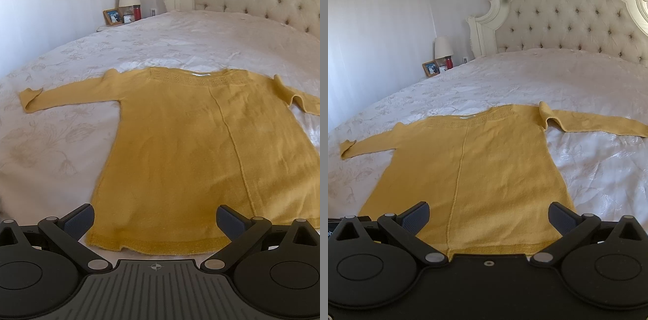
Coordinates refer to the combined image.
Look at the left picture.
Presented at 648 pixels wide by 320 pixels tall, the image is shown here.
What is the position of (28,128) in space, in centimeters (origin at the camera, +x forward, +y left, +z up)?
(33.1, 27.0, 6.5)

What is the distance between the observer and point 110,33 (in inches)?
29.33

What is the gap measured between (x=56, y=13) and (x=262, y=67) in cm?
136.6

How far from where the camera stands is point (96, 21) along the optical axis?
1.264 m

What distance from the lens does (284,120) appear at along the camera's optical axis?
1.100 feet

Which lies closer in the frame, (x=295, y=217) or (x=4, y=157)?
(x=295, y=217)

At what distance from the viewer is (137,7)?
1.149 metres

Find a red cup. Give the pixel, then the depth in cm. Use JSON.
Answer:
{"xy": [137, 11], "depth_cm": 116.3}

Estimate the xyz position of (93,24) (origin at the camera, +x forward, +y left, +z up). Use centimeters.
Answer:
(125.2, 54.3, 111.2)

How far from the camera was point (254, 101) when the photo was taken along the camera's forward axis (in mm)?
380

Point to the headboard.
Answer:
(275,8)

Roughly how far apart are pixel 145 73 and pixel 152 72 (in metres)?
0.019

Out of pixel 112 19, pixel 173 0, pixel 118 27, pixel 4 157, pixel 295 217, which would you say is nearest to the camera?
pixel 295 217

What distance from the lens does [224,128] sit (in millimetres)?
317

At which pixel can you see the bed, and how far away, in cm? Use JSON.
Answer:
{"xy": [57, 132], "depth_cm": 32.0}

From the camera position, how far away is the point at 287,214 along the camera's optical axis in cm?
20.9

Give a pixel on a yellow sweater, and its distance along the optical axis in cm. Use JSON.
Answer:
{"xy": [200, 148], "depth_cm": 28.7}

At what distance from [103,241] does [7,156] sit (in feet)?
0.839

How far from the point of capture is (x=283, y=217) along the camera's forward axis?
20.7cm

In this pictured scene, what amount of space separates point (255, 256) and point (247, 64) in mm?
633

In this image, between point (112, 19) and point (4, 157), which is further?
point (112, 19)
